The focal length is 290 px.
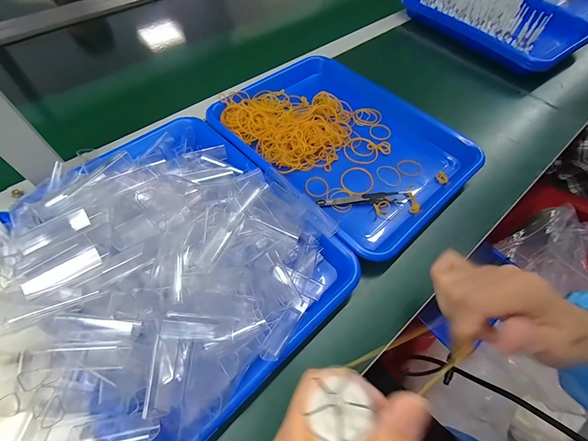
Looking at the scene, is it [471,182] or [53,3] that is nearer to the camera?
[471,182]

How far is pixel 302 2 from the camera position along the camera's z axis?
6.372 feet

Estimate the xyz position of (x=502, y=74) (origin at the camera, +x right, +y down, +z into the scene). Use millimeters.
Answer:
(375, -263, 529)

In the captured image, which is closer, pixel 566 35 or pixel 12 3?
pixel 566 35

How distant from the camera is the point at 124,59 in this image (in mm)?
1464

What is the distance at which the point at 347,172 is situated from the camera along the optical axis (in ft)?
1.316

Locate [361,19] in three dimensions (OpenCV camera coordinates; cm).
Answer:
(37.5, -111.4, 163.3)

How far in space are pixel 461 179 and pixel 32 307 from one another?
470 mm

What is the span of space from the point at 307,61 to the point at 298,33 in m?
1.654

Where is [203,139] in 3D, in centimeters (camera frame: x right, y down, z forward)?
(-12.2, -11.0, 39.9)

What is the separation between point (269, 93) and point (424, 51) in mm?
349

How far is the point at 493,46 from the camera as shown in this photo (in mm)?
531

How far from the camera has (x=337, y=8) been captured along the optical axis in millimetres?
1669

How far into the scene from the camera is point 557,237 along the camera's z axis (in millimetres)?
719

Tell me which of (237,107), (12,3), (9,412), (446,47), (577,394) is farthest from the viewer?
(12,3)

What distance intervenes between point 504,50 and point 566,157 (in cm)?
40.0

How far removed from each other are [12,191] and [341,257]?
0.404 m

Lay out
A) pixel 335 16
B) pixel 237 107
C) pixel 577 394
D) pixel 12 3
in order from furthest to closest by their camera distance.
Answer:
1. pixel 335 16
2. pixel 12 3
3. pixel 237 107
4. pixel 577 394

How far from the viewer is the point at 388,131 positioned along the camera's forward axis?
44.4cm

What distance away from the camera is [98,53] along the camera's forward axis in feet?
4.420

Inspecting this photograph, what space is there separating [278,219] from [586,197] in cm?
90.8

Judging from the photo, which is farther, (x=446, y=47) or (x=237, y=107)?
(x=446, y=47)

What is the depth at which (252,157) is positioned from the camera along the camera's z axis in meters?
0.380
